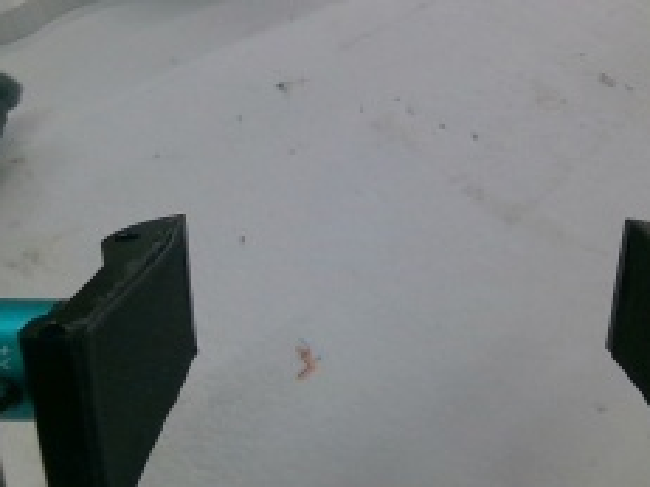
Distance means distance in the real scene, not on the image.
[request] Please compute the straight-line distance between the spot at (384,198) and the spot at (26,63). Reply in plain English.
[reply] Around 0.190 m.
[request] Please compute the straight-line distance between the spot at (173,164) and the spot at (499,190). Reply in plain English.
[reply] Around 0.128 m.
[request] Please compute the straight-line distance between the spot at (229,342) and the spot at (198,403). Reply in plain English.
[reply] Around 0.021 m.
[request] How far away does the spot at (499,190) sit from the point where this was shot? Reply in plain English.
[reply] The camera is 0.228 m from the spot at (499,190).
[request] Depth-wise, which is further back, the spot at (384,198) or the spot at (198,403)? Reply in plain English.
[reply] The more distant is the spot at (384,198).
